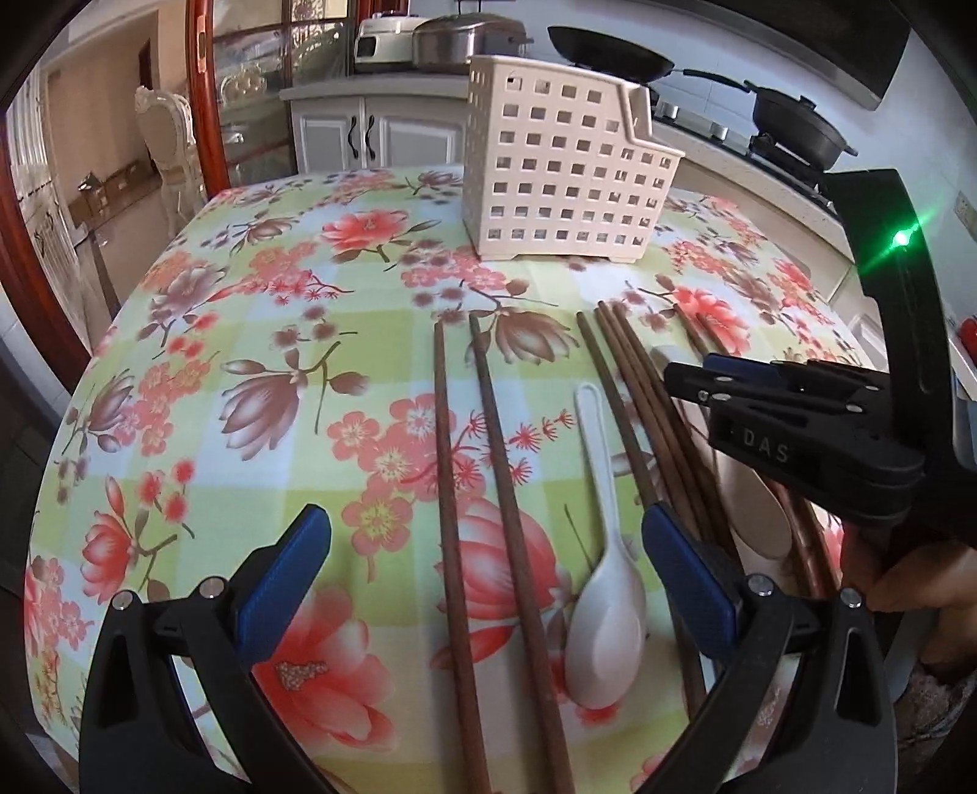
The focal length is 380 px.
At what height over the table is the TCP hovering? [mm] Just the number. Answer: 25
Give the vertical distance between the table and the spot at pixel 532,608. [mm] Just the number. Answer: 0
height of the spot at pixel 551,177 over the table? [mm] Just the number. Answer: 71
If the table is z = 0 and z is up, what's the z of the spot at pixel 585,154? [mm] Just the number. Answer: 91
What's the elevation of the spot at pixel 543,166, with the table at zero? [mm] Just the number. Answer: 79
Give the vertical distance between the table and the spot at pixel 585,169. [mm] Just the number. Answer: 79
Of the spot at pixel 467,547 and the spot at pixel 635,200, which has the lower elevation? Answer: spot at pixel 467,547
